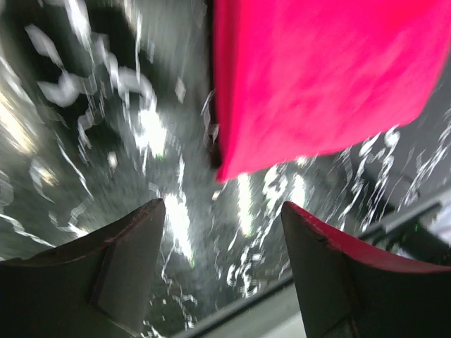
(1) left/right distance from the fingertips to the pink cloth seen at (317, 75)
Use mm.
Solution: 63 millimetres right, roughly.
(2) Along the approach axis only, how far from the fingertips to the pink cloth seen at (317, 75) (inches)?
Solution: 3.5 inches forward.
